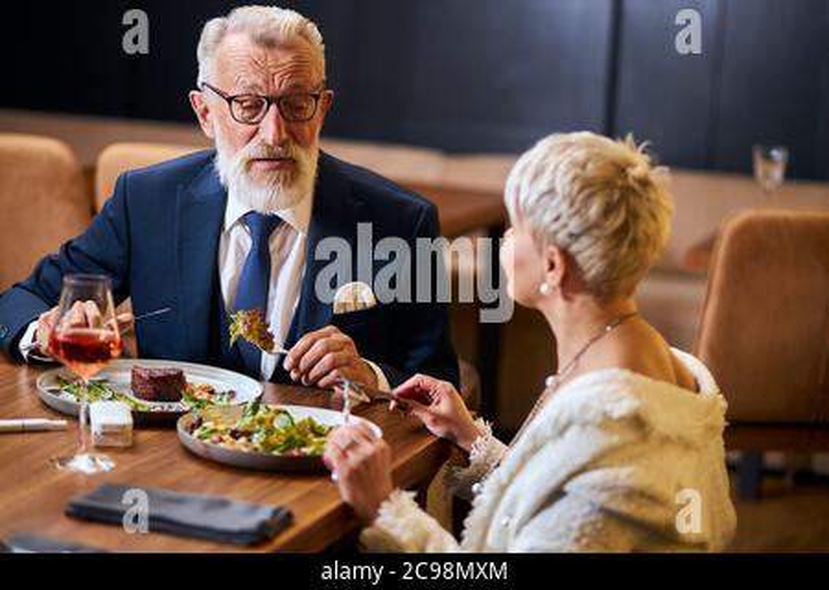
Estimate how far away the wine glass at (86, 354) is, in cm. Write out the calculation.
Endpoints: (84, 274), (84, 473)
Real size ≈ 29.6 cm
Size in the image = 473 − 274 = 199 px
Focal length ≈ 1580 px
Depth = focal length × real size ÷ size in the image = 1580 × 29.6 ÷ 199 = 235.0 cm
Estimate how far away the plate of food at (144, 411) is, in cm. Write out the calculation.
Endpoints: (36, 392), (264, 392)
Real size ≈ 38.3 cm
Size in the image = 264 − 36 = 228 px
Depth = focal length × real size ÷ size in the image = 1580 × 38.3 ÷ 228 = 265.4 cm
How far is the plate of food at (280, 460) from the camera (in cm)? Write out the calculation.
Endpoints: (177, 426), (381, 435)
Real size ≈ 31.2 cm
Size in the image = √((381 − 177)² + (435 − 426)²) = 204 px
Depth = focal length × real size ÷ size in the image = 1580 × 31.2 ÷ 204 = 241.6 cm
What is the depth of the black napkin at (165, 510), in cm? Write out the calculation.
Endpoints: (75, 498), (284, 530)
Real size ≈ 27.6 cm
Size in the image = √((284 − 75)² + (530 − 498)²) = 211 px
Depth = focal length × real size ÷ size in the image = 1580 × 27.6 ÷ 211 = 206.7 cm
